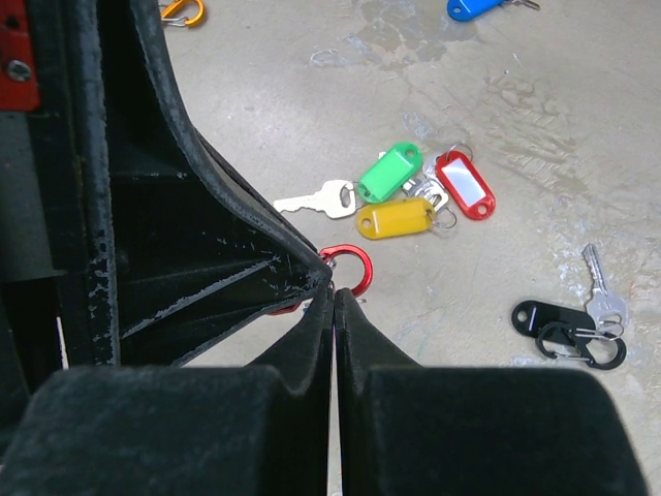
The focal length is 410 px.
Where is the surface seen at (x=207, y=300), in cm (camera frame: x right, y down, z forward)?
(-3.8, 1.4, 11.8)

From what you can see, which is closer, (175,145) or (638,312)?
(175,145)

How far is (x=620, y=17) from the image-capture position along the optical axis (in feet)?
0.893

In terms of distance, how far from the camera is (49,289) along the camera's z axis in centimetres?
7.6

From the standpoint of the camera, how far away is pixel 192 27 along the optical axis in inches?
11.32

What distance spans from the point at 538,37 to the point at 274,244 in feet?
0.855

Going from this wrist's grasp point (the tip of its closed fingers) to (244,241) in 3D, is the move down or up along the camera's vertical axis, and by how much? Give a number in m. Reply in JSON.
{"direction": "up", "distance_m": 0.019}

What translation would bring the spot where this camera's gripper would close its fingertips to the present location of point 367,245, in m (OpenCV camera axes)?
(0.020, -0.021, 0.109)

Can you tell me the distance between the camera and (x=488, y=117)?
10.50 inches

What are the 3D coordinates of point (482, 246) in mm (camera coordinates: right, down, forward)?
(91, -4, 254)

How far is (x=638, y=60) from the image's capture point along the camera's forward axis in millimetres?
267

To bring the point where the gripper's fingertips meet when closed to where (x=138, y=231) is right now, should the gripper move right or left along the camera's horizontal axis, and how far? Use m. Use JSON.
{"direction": "left", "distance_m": 0.044}

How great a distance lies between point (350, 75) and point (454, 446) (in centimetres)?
28.1

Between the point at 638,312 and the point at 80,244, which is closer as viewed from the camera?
the point at 80,244

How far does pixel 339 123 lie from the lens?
0.890 feet

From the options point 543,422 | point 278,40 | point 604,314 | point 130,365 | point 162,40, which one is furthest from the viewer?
point 278,40

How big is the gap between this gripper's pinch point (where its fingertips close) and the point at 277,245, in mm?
36

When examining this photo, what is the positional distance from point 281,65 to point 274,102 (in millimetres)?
28

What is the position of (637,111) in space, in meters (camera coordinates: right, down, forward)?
(0.197, -0.093, 0.262)

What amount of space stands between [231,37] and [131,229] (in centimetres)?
24.6

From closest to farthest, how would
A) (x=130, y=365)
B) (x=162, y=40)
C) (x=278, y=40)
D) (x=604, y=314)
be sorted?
(x=162, y=40) → (x=130, y=365) → (x=604, y=314) → (x=278, y=40)

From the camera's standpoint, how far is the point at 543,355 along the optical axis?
243mm

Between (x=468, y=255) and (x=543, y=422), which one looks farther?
(x=468, y=255)

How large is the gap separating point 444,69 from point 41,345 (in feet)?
0.900

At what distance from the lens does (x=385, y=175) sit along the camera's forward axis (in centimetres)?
25.9

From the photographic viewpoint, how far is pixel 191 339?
11.8 centimetres
